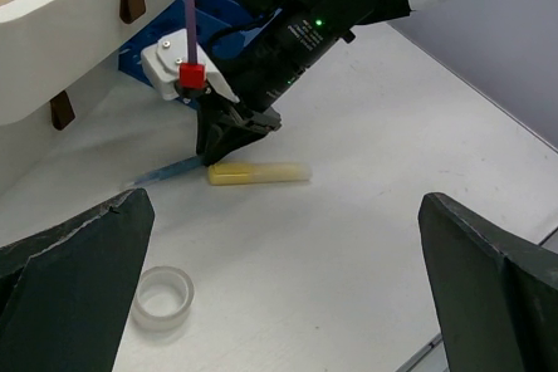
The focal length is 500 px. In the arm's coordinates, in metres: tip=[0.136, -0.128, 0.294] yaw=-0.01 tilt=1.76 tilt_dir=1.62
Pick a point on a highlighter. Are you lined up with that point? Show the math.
Highlighter: pixel (258, 174)
Going straight down, the gripper lands: below the picture
Offset right in the picture ≈ 0.032 m
Offset up in the picture ≈ 0.293 m
Picture right, in the arm's axes = (cos(yaw), sin(yaw)) = (cos(-0.01), sin(-0.01)) = (1.000, -0.010)
Picture up, in the arm's axes = (-sin(yaw), cos(yaw)) = (0.010, 1.000)
Move = offset right × picture right + offset up × picture up = 0.032 × (1.000, -0.010) + 0.293 × (0.010, 1.000) = (0.035, 0.293) m
New position = tip + move = (0.136, -0.128) + (0.035, 0.293) = (0.171, 0.165) m
Distance to move = √(0.035² + 0.293²) = 0.295 m
Lined up (within 0.02 m)? 0.295 ≥ 0.02, so no
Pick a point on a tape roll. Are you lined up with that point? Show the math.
Tape roll: pixel (162, 295)
Going straight down, the gripper lands: below the picture
Offset right in the picture ≈ -0.034 m
Offset up in the picture ≈ 0.135 m
Picture right, in the arm's axes = (cos(yaw), sin(yaw)) = (cos(-0.01), sin(-0.01)) = (1.000, -0.010)
Picture up, in the arm's axes = (-sin(yaw), cos(yaw)) = (0.010, 1.000)
Move = offset right × picture right + offset up × picture up = -0.034 × (1.000, -0.010) + 0.135 × (0.010, 1.000) = (-0.033, 0.135) m
New position = tip + move = (0.136, -0.128) + (-0.033, 0.135) = (0.103, 0.007) m
Distance to move = √((-0.033)² + 0.135²) = 0.139 m
Lined up (within 0.02 m)? 0.139 ≥ 0.02, so no
